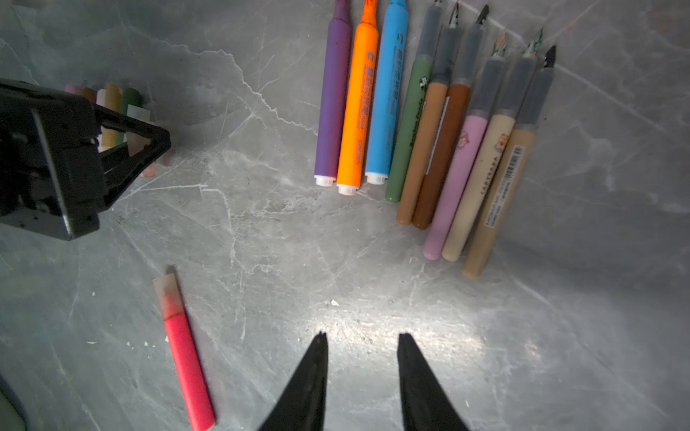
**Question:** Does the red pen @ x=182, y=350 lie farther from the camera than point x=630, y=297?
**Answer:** yes

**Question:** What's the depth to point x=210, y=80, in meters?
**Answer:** 0.205 meters, roughly.

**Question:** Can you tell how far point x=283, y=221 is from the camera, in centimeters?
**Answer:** That's 18.6 centimeters.

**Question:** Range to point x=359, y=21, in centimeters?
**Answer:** 16.4 centimeters or so.

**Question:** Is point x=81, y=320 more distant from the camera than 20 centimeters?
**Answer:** yes

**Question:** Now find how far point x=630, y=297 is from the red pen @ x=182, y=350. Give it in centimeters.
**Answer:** 31.2 centimeters

